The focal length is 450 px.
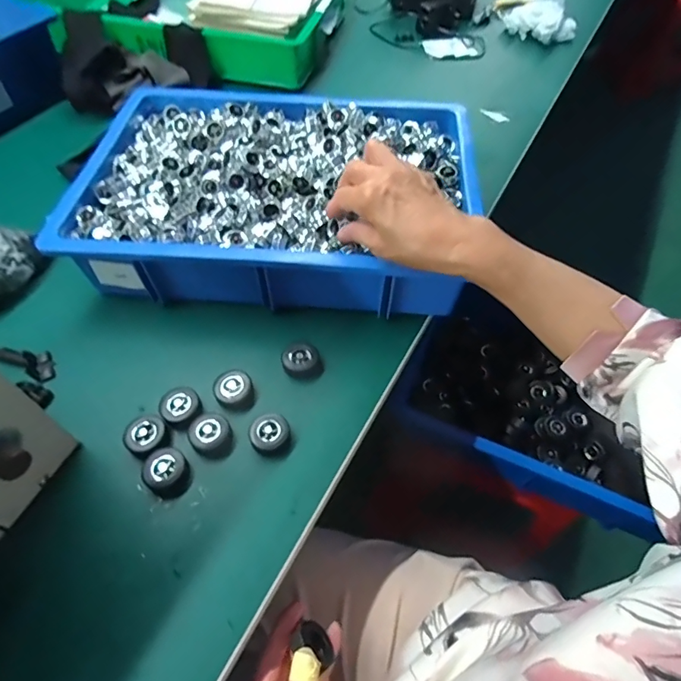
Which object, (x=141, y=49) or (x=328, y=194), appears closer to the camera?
(x=328, y=194)

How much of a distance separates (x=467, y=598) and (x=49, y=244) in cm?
54.2

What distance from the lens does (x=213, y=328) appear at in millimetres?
500

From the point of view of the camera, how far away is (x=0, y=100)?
26.96 inches

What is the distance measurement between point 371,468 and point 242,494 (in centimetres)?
68.6

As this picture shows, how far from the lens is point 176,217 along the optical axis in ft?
1.561

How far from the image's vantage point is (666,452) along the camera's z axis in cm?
32.0

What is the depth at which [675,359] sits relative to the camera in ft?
1.129

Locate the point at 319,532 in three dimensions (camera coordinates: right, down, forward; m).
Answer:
(-0.024, 0.220, 0.517)

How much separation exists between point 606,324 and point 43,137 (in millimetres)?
840

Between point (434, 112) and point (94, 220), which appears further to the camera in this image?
point (434, 112)

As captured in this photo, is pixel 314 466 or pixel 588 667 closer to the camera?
pixel 588 667

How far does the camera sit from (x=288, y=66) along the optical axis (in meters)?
0.746

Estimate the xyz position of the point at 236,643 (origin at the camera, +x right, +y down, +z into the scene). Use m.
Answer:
(-0.077, 0.224, 0.334)

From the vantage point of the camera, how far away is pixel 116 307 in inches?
20.25

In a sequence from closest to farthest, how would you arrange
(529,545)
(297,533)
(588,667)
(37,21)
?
(588,667)
(297,533)
(37,21)
(529,545)

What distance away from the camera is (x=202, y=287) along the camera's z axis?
474 mm

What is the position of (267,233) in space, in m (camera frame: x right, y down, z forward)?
(-0.076, -0.111, 0.471)

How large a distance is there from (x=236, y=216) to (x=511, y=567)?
3.026 feet

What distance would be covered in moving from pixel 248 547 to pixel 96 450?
0.563 ft

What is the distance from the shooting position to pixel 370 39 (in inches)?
35.34

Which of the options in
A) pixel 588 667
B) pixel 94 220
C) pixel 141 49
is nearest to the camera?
pixel 588 667

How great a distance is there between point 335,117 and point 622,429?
0.453 metres
